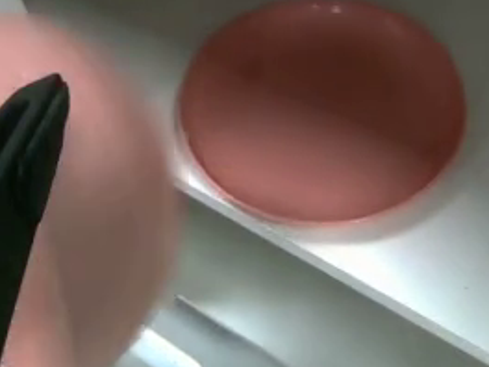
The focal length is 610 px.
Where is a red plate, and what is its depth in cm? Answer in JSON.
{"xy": [323, 91], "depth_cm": 36.0}
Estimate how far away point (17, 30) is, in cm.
19.3
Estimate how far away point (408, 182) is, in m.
0.322
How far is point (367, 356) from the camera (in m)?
0.547
